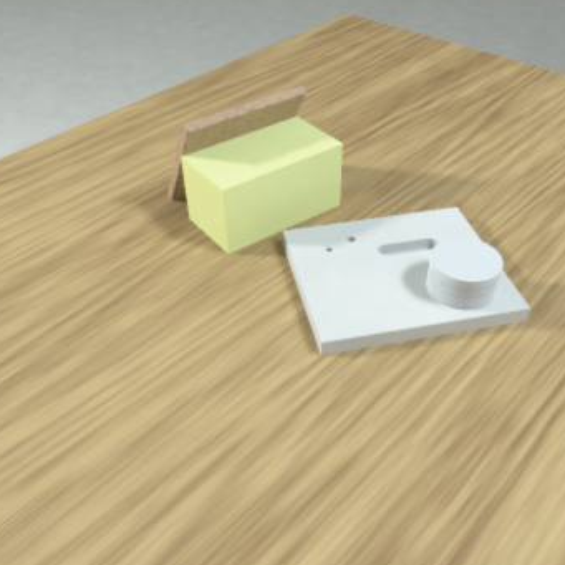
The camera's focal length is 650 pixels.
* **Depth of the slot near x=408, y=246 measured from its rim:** 0.8 cm
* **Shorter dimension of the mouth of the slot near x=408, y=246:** 1.3 cm
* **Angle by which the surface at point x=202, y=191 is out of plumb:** 0 deg
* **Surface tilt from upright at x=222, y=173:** 90 deg
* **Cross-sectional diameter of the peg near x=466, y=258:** 4.5 cm
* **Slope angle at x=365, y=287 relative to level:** 0 deg
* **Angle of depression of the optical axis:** 40 deg
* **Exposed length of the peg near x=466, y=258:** 2.4 cm
